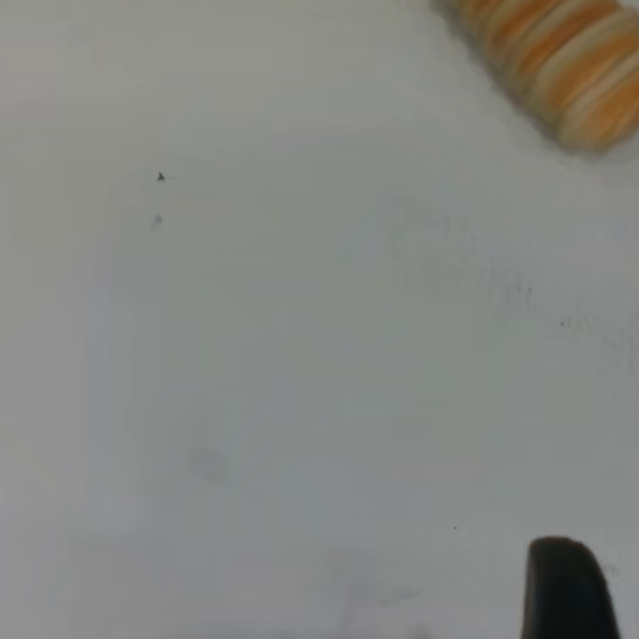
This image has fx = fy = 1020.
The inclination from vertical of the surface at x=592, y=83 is 74 deg.
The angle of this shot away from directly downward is 17 deg.
